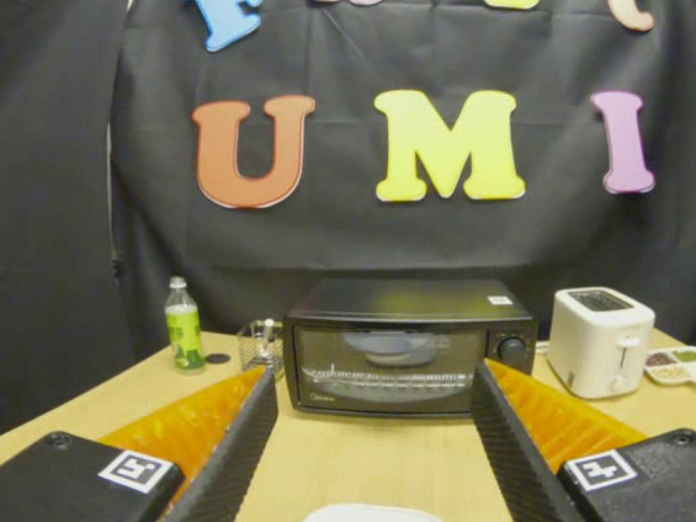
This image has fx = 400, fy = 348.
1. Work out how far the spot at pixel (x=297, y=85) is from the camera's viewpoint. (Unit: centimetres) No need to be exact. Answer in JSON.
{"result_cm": 89}
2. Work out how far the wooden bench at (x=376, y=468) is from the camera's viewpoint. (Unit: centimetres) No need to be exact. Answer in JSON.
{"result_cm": 43}
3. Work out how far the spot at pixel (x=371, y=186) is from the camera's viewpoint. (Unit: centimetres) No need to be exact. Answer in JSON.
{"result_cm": 90}
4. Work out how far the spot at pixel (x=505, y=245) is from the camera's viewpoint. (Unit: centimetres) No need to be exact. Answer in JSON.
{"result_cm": 85}
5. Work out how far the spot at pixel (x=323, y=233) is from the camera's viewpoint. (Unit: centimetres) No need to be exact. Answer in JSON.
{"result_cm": 91}
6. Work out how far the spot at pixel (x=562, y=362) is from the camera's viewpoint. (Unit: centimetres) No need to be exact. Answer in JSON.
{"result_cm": 60}
